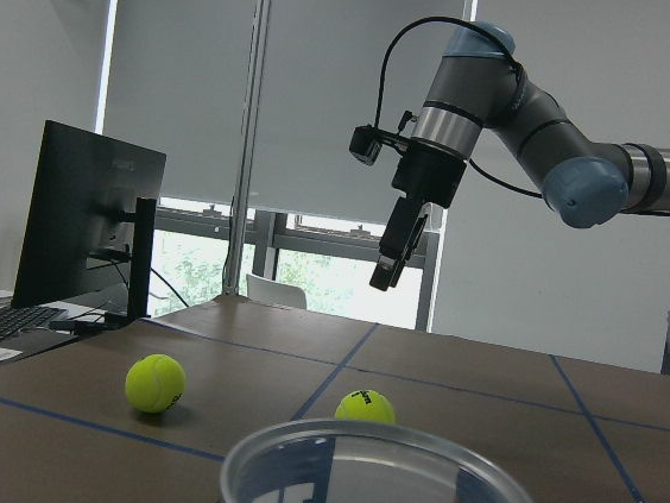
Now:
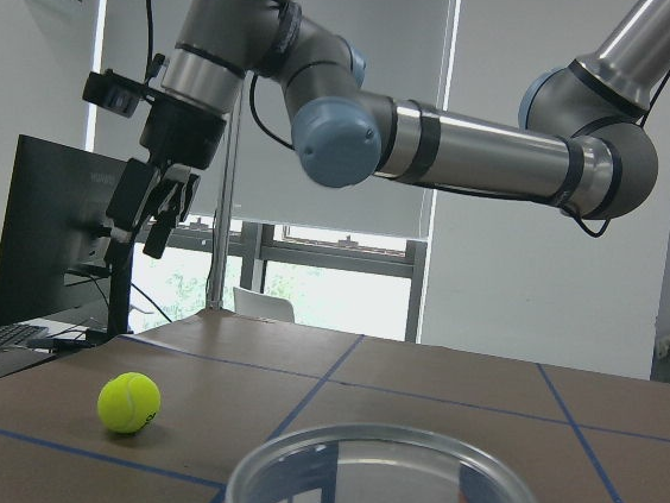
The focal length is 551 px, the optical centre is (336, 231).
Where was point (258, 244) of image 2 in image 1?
[270, 232]
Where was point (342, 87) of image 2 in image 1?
moved
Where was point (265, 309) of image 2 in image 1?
[277, 296]
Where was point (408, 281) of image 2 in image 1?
[419, 271]
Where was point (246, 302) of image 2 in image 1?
[259, 289]
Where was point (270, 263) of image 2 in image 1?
[282, 251]
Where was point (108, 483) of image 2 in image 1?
[138, 460]
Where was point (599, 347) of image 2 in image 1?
[610, 341]
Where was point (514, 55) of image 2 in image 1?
[532, 46]
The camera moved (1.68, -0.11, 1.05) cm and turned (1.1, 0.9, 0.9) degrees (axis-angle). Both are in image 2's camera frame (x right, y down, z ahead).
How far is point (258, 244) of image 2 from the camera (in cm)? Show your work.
In image 1: (270, 232)
Lens distortion: small
With the camera's turn undone = (270, 232) rotated by (-1.1, -0.9, -0.9) degrees = (261, 244)
Disparity in x = 261 - 258 = 3 px, too small to triangulate
Estimated depth ≈ 283.5 cm
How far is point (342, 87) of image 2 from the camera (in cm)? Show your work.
In image 1: it moved, so can't triangulate
Estimated depth ≈ 51.9 cm
